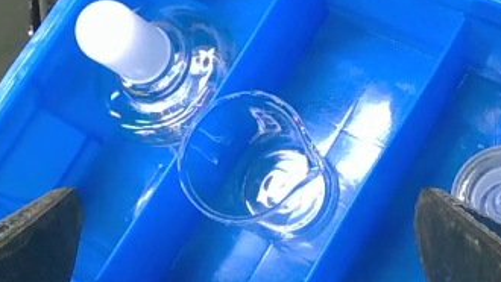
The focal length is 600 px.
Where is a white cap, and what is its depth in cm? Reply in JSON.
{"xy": [113, 34], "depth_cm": 25.1}
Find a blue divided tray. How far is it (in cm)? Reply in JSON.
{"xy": [413, 59], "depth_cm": 30.8}
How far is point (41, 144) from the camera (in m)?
0.31
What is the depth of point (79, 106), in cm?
32.8
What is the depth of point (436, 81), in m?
0.26
